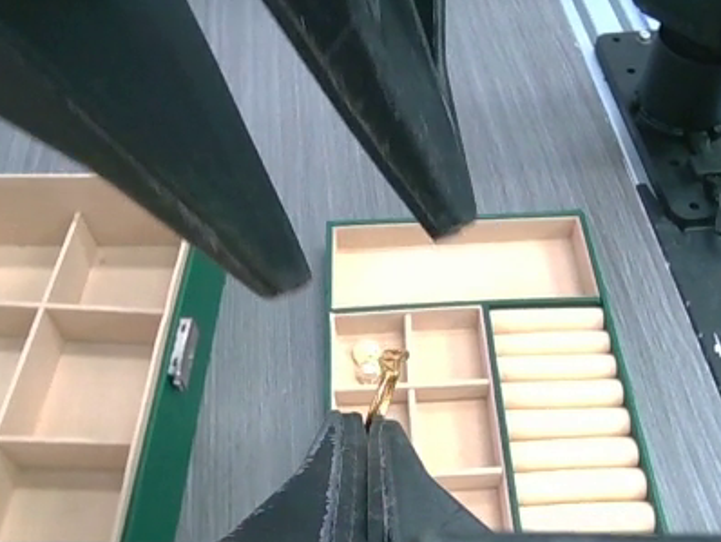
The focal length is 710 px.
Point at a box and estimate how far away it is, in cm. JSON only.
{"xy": [513, 403], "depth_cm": 35.9}
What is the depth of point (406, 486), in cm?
10.2
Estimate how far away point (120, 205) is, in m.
0.41
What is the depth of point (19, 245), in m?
0.45
